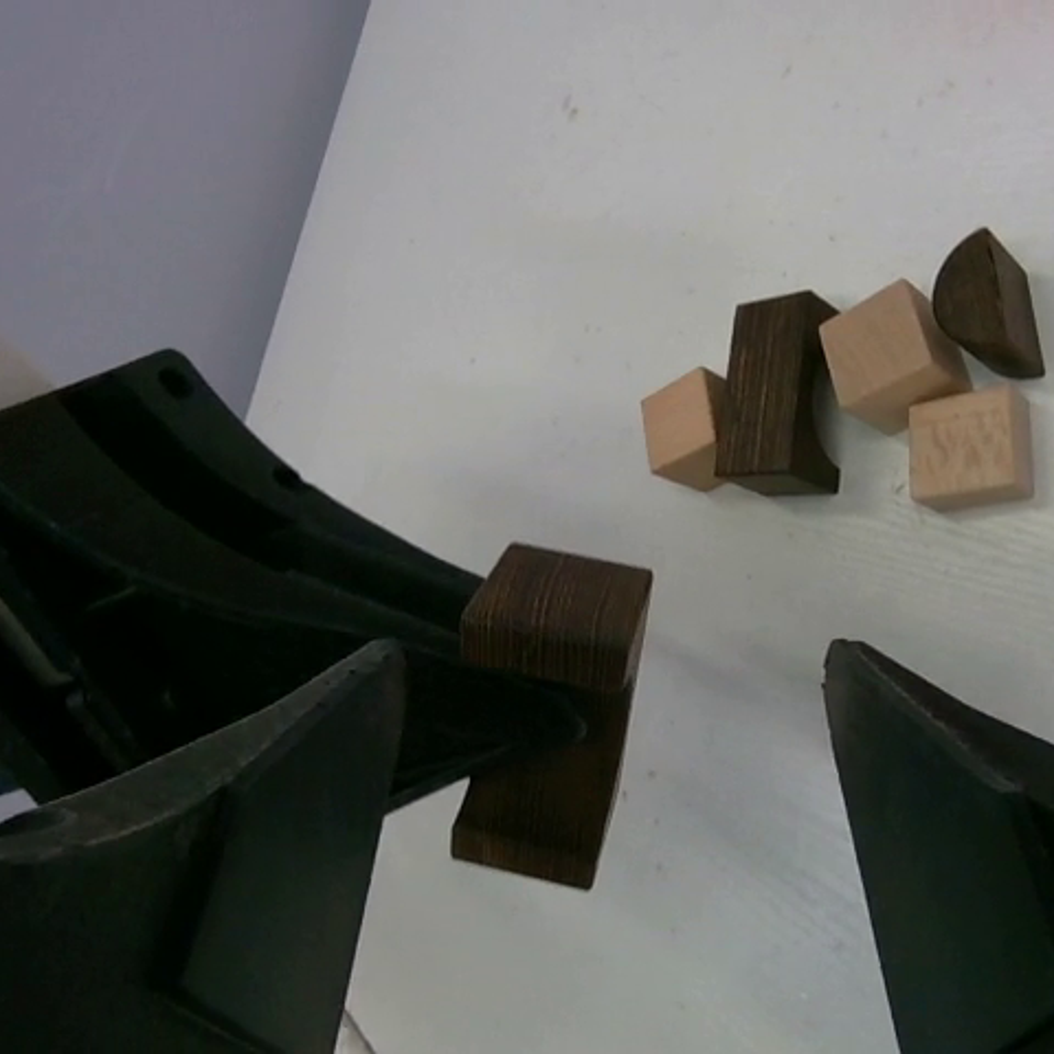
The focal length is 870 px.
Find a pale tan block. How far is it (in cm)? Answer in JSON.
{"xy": [890, 361], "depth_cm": 24.4}
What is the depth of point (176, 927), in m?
0.073
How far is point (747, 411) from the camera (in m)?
0.273
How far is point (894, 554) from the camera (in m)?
0.260
